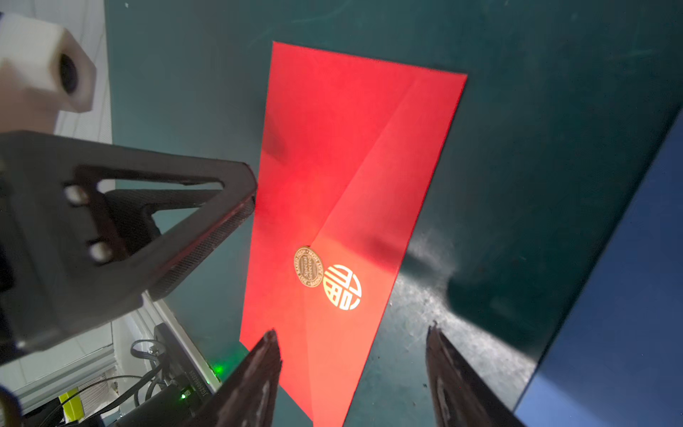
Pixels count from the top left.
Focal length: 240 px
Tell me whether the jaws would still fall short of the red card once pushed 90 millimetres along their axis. no
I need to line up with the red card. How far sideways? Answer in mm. 5 millimetres right
